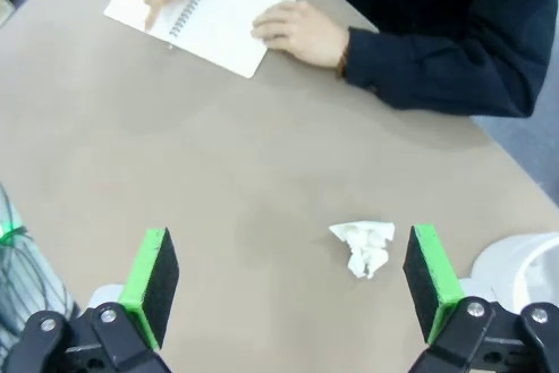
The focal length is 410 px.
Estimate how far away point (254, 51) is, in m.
0.571
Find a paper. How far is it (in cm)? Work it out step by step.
Pixel: (367, 237)
Opposite edges: (362, 221), (362, 277)
Span in the image = 277 − 221 = 56 px
Actual span ≈ 7.3 cm
Distance from the camera = focal length × actual span / span in the image = 410 × 7.3 / 56 = 53.4 cm
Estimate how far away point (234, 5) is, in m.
0.585
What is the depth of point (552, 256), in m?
0.481
